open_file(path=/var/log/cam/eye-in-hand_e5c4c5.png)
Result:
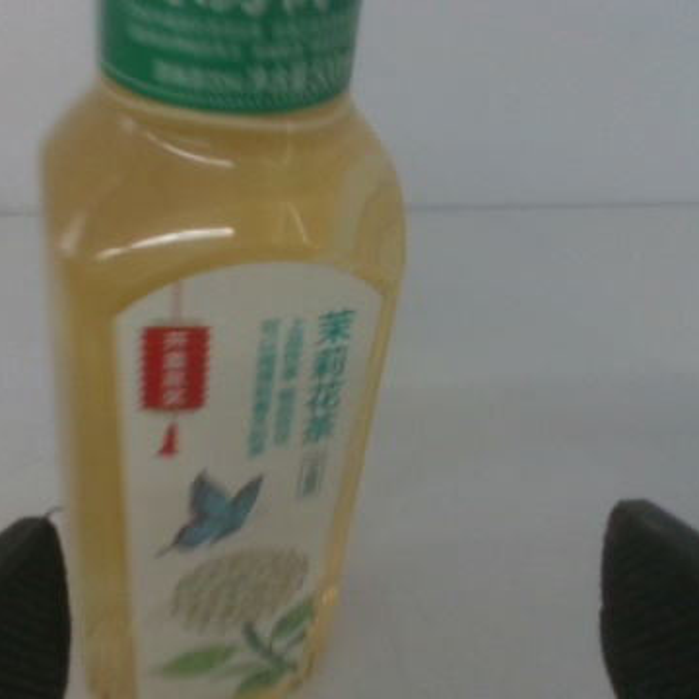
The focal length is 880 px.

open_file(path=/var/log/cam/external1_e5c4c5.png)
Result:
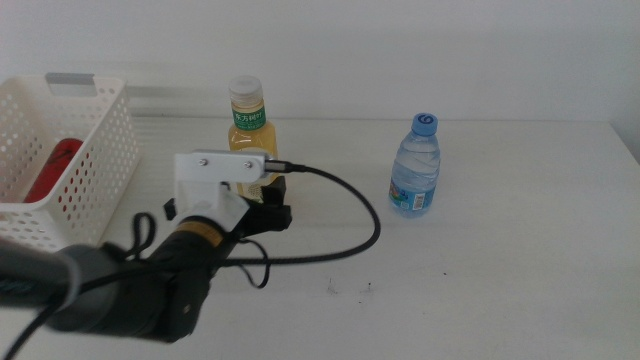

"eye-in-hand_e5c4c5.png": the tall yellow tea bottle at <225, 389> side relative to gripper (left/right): left
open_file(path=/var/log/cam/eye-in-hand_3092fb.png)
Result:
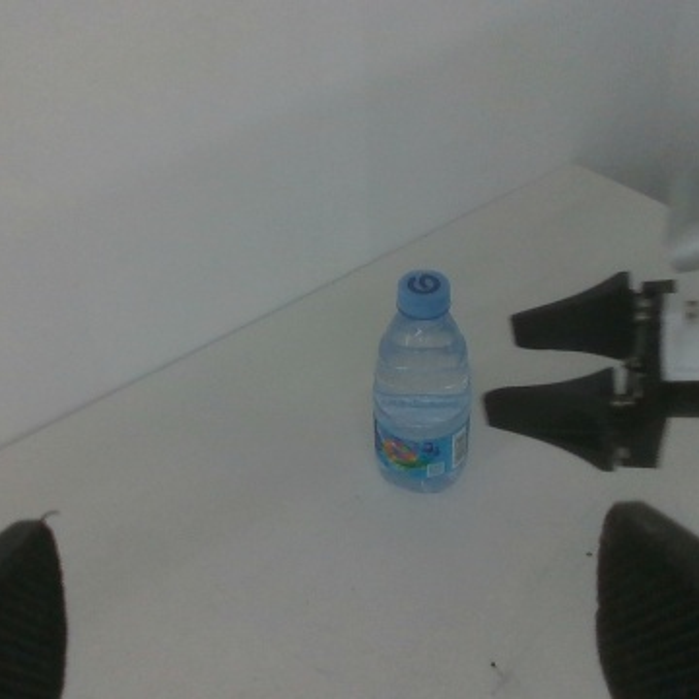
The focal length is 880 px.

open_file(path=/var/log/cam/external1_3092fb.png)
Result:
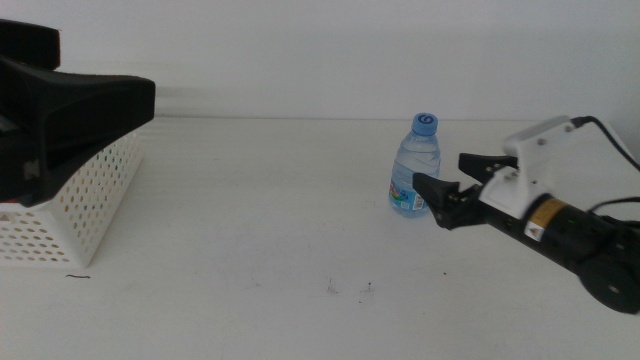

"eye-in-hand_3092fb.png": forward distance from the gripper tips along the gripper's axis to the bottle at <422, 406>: 15.1in
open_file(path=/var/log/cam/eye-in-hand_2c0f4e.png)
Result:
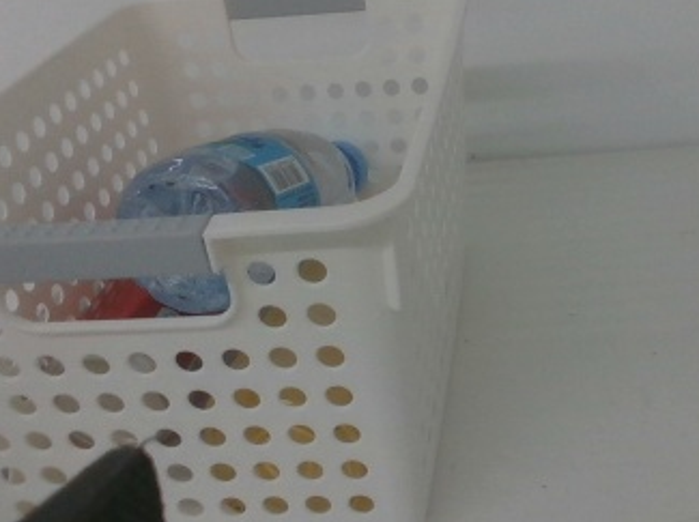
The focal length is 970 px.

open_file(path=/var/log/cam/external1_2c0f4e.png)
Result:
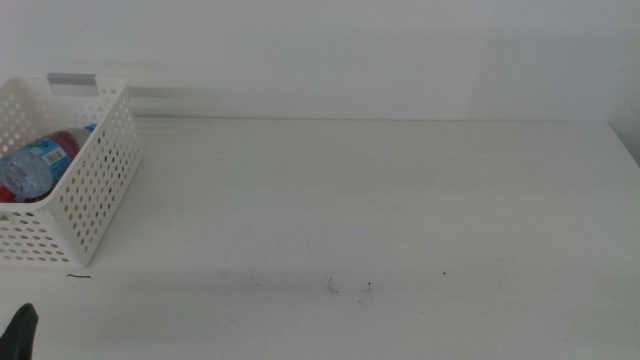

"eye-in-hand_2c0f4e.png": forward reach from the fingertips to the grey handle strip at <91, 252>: 5.7in
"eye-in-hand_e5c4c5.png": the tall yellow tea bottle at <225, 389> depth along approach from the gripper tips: 1.2in
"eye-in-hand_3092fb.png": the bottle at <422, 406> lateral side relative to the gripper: right
